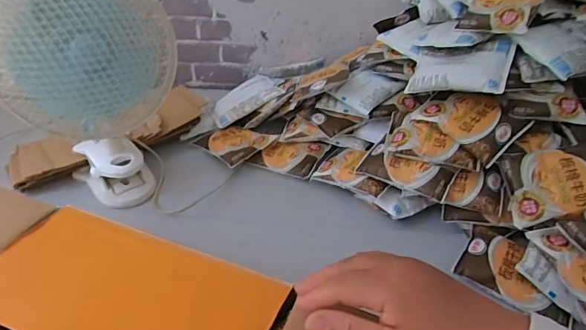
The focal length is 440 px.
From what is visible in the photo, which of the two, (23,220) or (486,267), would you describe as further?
(486,267)

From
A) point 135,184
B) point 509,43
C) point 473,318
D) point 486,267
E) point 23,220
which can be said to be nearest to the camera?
point 473,318

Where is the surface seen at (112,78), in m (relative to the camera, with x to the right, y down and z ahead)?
(-0.213, -0.102, 0.515)

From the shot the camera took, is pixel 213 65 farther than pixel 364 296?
Yes

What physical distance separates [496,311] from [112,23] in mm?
475

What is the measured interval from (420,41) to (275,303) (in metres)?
0.44

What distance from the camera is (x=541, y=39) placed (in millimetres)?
550

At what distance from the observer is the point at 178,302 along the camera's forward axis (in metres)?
0.40

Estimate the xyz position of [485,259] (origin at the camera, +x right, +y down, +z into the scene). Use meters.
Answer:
(0.228, 0.112, 0.516)

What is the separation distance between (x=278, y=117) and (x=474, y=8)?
36.4 centimetres

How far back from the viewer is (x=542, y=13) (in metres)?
0.57

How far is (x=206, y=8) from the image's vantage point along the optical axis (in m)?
0.86

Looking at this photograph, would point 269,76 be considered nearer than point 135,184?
No

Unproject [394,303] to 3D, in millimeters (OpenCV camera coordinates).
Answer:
(66, 90, 285)

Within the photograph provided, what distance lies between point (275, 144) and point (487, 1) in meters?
0.38

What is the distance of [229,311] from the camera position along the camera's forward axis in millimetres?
384

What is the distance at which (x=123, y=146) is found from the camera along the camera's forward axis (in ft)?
2.08

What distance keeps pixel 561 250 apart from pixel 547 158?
0.12 metres

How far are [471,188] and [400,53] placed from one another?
241 mm

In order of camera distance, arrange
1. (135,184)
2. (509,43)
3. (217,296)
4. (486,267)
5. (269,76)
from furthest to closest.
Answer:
(269,76) → (135,184) → (509,43) → (486,267) → (217,296)

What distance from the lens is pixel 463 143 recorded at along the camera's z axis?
56.3cm

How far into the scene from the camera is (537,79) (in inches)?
21.96

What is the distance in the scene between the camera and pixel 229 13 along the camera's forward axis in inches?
33.99
